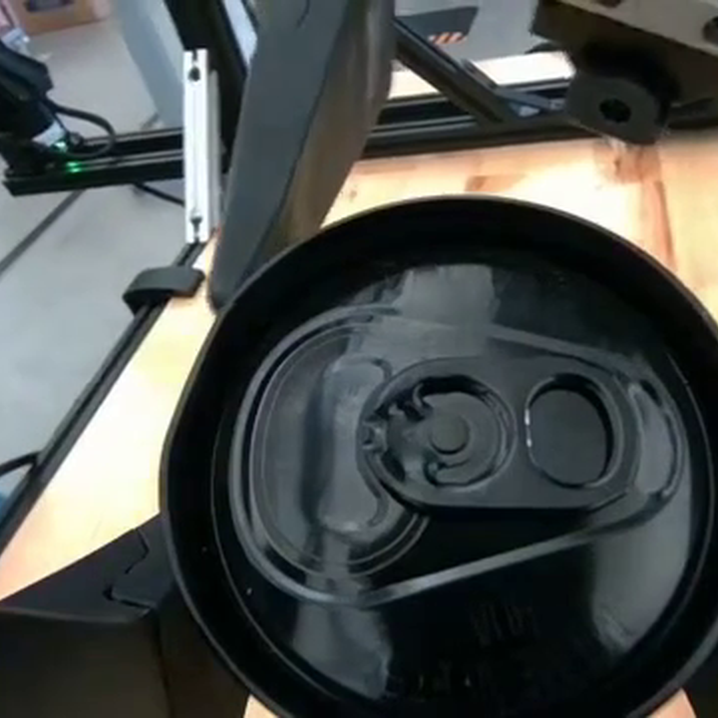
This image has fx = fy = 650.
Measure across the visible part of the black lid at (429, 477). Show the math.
Real size ≈ 4.8 cm
Edge pixels: (208, 477), (717, 477)
Size in the image = 717 - 208 = 509 px
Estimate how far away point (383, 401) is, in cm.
6.0
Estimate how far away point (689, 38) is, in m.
0.116
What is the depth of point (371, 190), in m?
0.508
